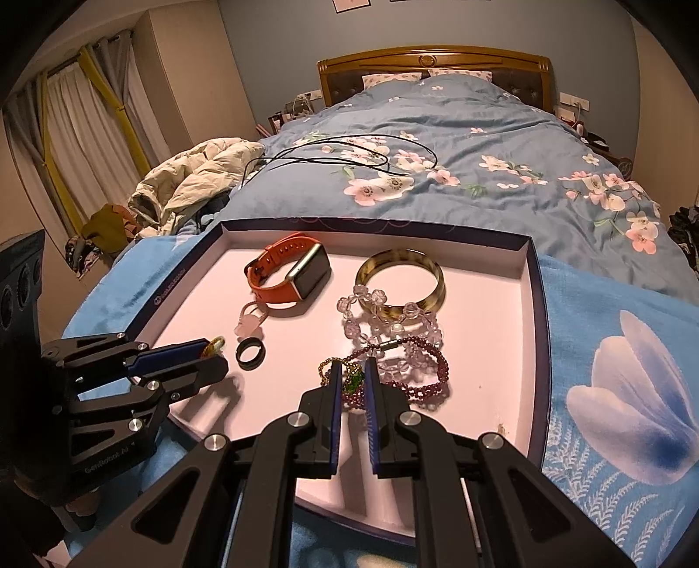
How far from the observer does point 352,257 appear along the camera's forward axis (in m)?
0.218

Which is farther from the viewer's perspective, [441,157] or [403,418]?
[441,157]

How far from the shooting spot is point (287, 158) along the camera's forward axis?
559 mm

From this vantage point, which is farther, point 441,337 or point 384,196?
point 384,196

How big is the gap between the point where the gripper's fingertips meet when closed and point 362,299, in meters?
0.060

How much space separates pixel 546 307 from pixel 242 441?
153mm

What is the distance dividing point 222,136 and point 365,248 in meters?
2.677

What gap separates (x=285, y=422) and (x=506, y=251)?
0.175 metres

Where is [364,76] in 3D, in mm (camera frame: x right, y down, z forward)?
(103, -1707, 1484)

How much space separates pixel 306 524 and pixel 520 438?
0.375 feet

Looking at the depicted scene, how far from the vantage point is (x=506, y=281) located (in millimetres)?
171

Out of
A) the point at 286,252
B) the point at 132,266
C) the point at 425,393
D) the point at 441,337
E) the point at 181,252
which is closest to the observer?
the point at 425,393

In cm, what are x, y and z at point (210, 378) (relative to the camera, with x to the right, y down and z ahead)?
(-8.3, 4.5, 14.0)

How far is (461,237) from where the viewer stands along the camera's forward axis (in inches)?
6.97

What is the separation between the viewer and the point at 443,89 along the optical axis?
1.081 meters

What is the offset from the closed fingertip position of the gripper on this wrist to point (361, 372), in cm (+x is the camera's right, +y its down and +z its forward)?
(0.4, -0.1, 0.4)

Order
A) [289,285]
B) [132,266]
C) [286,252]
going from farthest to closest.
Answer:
1. [132,266]
2. [286,252]
3. [289,285]

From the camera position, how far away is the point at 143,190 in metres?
0.548

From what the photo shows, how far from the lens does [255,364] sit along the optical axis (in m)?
0.168

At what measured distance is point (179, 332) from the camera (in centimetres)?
20.5

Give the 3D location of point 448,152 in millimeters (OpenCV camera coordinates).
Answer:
(278, -426, 639)

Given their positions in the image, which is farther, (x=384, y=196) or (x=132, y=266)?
(x=384, y=196)

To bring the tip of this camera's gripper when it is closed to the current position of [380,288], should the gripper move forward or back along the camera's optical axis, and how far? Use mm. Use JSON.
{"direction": "forward", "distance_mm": 59}

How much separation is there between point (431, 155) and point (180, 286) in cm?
68.9

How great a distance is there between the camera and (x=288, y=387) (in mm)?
154

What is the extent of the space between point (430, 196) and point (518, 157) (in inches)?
16.62

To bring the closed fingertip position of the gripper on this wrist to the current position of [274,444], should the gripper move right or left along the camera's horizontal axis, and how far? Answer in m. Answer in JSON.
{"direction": "left", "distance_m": 0.023}
